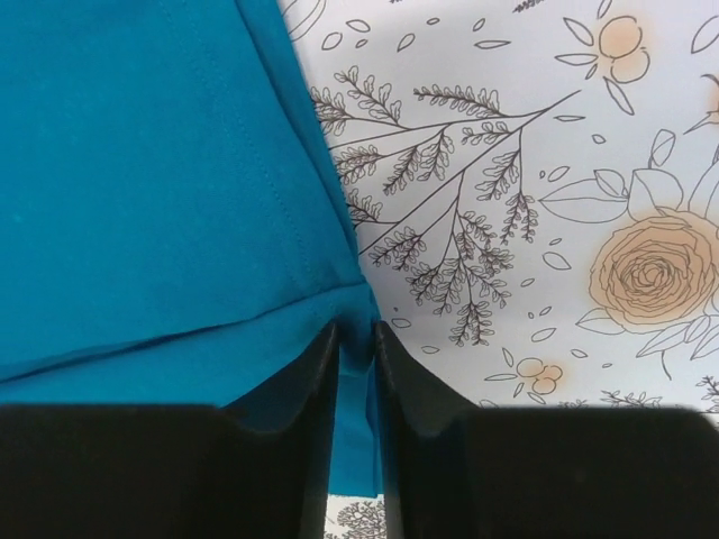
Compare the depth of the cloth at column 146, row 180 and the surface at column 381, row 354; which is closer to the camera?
the surface at column 381, row 354
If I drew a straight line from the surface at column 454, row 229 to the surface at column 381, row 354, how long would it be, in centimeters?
5.3 cm
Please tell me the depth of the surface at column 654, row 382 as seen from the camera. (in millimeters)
155 mm
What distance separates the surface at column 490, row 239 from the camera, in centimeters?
14.4 cm
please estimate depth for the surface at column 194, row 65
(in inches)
5.2 in
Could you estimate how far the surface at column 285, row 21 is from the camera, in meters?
0.127 m
